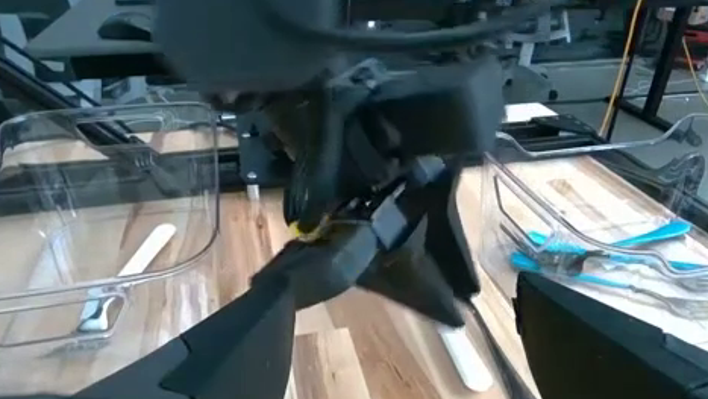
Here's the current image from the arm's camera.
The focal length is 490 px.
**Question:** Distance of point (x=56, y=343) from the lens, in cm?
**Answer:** About 34.3 cm.

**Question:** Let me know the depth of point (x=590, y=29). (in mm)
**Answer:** About 3488 mm.

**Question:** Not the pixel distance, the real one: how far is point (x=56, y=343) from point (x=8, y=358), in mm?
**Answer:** About 29 mm.

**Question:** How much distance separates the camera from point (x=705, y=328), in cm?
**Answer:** About 35.4 cm.

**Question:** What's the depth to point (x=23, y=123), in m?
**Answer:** About 0.430 m.

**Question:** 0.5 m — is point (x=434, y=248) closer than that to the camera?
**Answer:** Yes.

